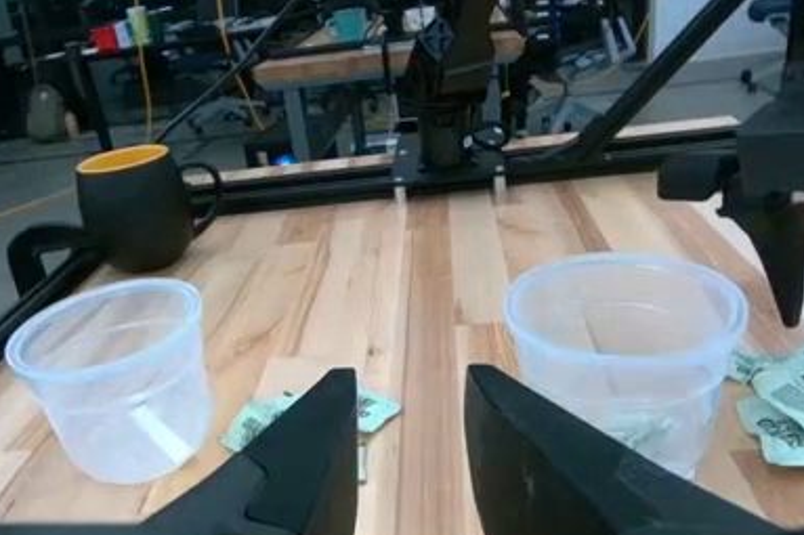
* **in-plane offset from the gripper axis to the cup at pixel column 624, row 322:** 11.9 centimetres right; 7.5 centimetres down
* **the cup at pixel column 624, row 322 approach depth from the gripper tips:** 20.5 centimetres
